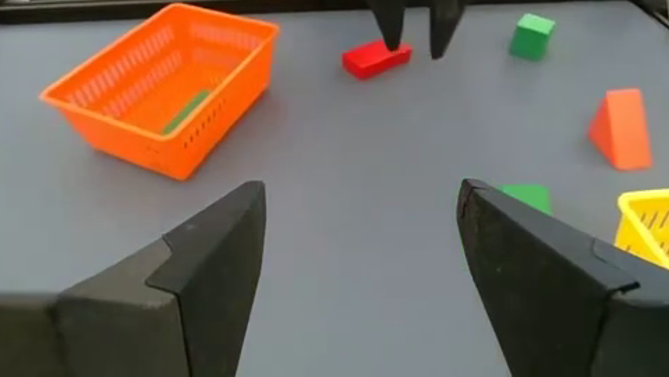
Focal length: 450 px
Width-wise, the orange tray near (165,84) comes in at 0.152 m.
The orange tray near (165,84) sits 0.406 m from the camera.
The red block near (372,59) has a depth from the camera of 0.414 m.
